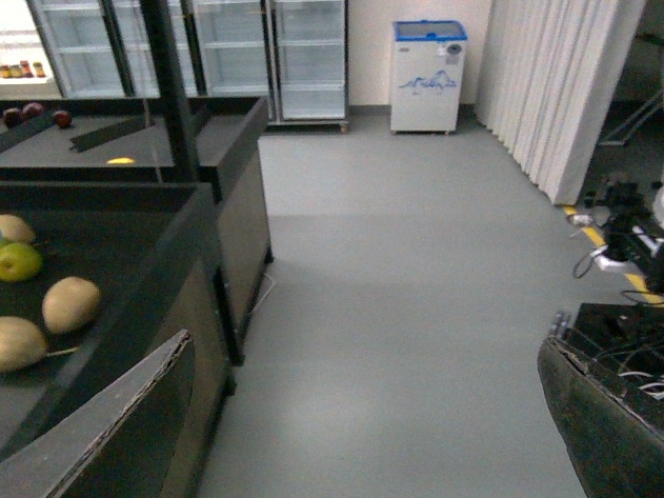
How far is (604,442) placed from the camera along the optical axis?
3.08 inches

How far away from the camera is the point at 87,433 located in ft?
0.217

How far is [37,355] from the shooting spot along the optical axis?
25.47 inches

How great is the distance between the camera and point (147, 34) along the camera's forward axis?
904 mm

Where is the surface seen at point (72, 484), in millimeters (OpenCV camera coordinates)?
(-37, 34, 59)

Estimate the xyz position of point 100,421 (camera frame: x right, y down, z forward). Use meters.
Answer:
(-0.039, 0.029, 0.069)

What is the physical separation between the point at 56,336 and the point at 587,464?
0.835m

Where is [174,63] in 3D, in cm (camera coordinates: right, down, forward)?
(-35.4, -41.6, 93.9)

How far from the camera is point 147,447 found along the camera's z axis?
7.8 cm

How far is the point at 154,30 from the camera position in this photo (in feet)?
2.954

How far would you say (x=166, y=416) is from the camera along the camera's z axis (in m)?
0.085

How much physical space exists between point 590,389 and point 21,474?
9.7 cm

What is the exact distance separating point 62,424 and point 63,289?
30.57 inches

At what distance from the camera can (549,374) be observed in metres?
0.095

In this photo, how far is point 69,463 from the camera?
60 millimetres

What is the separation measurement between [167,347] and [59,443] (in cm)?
2.7
